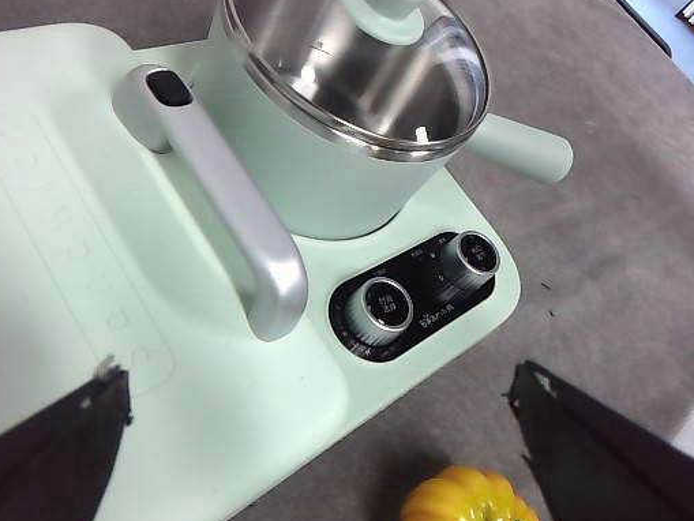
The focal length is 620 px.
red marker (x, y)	No red marker in this image.
lid (x, y)	356,37
direct distance point 491,439–point 427,400	2.0 inches.
nearer item, point 139,115 vs point 33,352	Point 33,352.
